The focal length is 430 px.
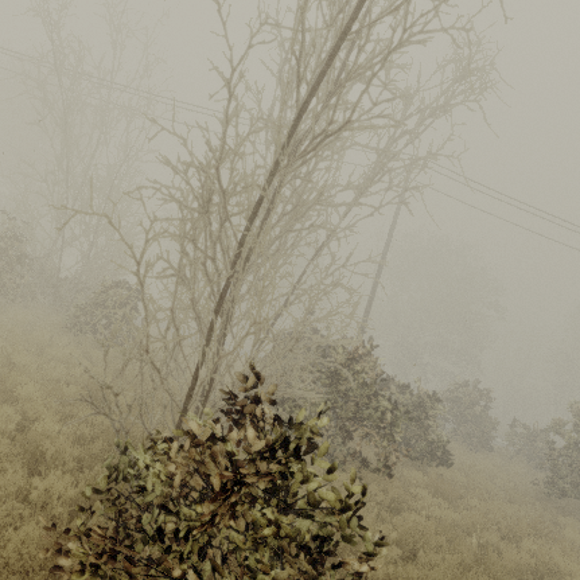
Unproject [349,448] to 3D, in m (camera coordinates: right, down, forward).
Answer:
(1.53, 4.29, 12.49)

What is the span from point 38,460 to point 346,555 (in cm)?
462

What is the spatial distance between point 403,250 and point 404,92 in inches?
1349

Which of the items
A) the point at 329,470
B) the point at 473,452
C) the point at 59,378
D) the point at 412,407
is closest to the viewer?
the point at 329,470

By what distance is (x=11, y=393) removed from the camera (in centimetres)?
788

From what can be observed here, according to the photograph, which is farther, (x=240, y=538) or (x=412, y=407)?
(x=412, y=407)

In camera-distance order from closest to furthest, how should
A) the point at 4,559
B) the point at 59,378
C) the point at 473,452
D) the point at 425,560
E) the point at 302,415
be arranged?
the point at 302,415 < the point at 4,559 < the point at 425,560 < the point at 59,378 < the point at 473,452

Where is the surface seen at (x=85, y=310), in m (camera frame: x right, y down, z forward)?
(-7.58, 0.71, 15.23)

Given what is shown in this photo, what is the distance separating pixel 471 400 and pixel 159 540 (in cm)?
2249

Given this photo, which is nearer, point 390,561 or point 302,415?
point 302,415

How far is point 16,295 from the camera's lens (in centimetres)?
1786

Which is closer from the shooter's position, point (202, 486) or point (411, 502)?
point (202, 486)

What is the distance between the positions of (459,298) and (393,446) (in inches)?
1260

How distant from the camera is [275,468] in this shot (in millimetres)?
3101

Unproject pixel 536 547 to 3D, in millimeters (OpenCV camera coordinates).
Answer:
(4808, 5044, 9642)

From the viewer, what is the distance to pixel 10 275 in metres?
15.5

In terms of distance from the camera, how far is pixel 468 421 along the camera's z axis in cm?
2359

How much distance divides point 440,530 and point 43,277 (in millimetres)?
17730

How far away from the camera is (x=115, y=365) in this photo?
12.0 metres

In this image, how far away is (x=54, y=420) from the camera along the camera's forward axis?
7.12 metres

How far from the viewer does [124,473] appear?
3.89 m
